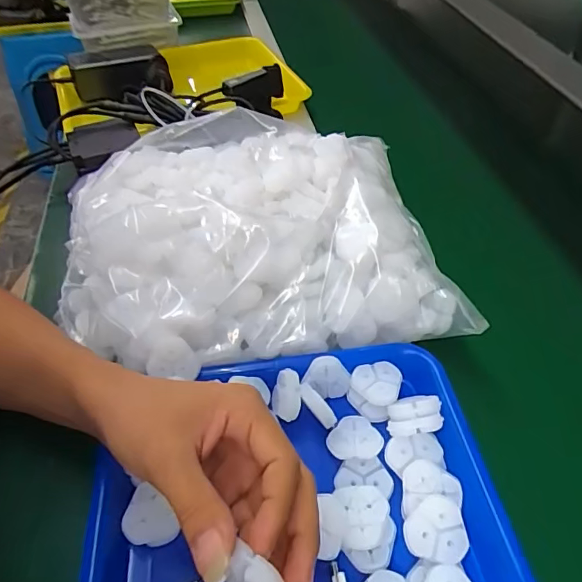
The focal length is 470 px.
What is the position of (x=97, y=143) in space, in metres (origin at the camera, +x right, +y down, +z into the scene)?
(-0.219, -0.168, 0.539)

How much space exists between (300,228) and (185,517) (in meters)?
0.234

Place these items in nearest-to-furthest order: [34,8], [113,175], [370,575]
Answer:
[370,575]
[113,175]
[34,8]

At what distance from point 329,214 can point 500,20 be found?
46.66 inches

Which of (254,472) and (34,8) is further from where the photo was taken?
(34,8)

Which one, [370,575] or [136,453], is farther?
[370,575]

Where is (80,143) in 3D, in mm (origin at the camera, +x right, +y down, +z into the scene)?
(-239, -168, 538)

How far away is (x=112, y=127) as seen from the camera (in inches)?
21.75

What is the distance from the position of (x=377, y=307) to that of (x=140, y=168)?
276 mm

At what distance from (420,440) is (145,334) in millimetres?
207

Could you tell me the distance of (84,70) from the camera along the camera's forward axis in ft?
2.259

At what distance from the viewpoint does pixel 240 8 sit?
0.981m

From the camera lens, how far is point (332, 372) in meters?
0.356

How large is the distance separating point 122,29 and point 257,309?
0.638 meters

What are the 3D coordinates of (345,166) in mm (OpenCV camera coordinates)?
(49, -110, 422)

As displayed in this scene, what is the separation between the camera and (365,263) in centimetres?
38.5

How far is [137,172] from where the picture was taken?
1.544 ft

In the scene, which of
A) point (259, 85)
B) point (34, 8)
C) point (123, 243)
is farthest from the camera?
point (34, 8)

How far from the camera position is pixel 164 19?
30.50 inches

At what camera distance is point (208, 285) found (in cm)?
35.6

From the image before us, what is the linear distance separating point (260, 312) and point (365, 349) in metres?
0.087

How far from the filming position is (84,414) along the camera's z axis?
10.53 inches

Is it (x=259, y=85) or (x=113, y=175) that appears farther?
(x=259, y=85)
